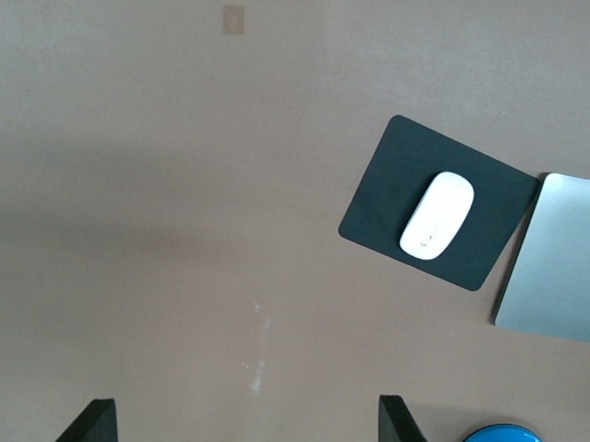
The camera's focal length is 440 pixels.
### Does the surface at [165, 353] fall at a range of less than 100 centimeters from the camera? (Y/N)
Y

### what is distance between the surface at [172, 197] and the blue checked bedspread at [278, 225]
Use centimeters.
Blue checked bedspread not found

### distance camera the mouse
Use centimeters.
53.6 centimeters

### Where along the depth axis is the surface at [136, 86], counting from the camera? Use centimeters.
51.2 centimeters

